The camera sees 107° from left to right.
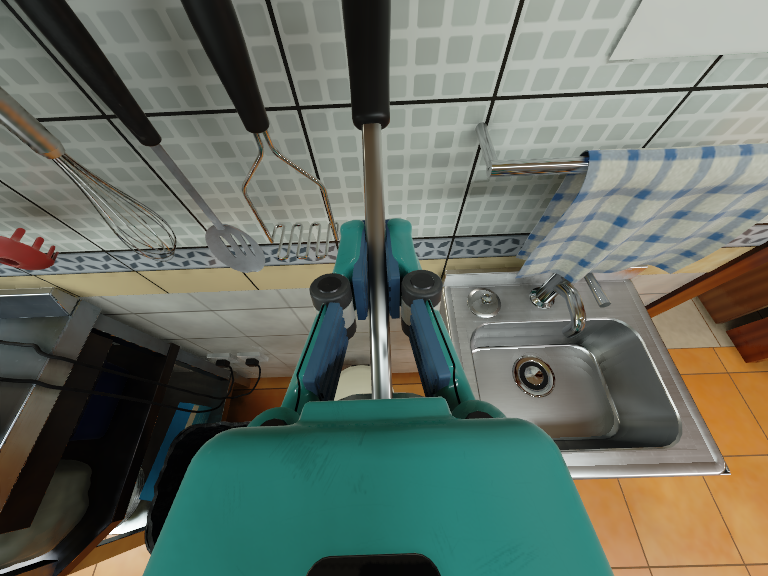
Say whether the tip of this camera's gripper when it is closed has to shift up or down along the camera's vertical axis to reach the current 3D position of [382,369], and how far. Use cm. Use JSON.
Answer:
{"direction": "down", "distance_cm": 5.0}

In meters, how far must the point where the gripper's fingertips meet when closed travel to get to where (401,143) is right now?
0.25

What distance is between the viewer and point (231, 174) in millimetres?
360

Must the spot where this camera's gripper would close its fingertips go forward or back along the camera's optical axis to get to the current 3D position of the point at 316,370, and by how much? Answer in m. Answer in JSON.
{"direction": "back", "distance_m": 0.057}

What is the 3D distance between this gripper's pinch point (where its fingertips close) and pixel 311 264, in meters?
0.43

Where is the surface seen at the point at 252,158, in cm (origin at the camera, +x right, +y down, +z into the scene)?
(-15.8, -15.6, 34.1)

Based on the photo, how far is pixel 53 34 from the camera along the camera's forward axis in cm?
18.0

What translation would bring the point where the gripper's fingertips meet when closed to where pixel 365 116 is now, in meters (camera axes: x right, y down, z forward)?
(-0.005, -0.063, -0.007)

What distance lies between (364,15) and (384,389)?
169 mm

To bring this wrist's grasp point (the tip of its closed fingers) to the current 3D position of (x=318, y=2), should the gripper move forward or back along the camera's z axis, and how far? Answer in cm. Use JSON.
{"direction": "forward", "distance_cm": 8.7}

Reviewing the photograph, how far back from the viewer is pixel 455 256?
1.744 feet

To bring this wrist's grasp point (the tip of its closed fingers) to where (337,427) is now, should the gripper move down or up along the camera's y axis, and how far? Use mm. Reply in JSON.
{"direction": "down", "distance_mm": 42}

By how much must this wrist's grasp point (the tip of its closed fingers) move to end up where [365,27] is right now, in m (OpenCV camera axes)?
(-0.005, -0.104, -0.006)

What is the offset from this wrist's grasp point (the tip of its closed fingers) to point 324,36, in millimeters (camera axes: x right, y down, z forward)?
(-47, -199, 105)

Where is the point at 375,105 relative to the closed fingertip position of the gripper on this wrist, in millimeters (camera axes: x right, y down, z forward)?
(-1, -68, -8)

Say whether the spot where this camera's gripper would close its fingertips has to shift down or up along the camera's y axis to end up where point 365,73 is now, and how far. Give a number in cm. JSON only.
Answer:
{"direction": "up", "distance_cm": 8.3}

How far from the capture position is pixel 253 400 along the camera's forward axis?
1.37m

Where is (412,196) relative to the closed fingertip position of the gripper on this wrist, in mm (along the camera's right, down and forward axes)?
(44, -114, 265)
